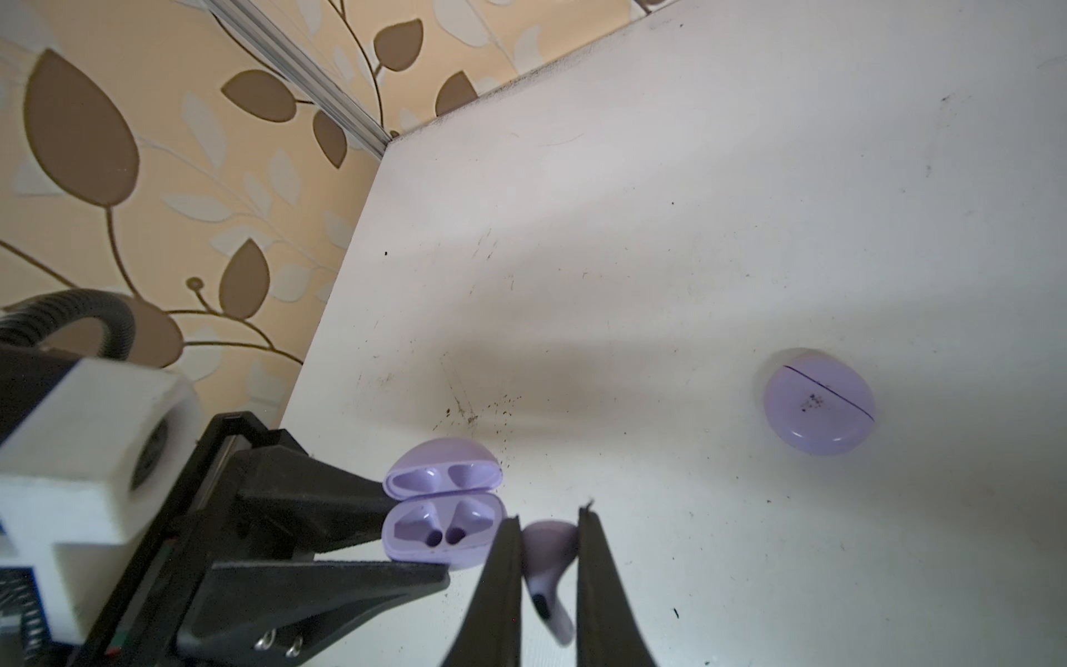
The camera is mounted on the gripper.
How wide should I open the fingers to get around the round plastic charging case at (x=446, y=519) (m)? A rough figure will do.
About 0.04 m.

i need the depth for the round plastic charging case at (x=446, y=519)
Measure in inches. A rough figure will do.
About 6 in.

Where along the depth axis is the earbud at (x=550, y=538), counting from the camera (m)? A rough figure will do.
About 0.09 m.

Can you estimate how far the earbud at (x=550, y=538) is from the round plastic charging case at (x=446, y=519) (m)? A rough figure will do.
About 0.07 m.

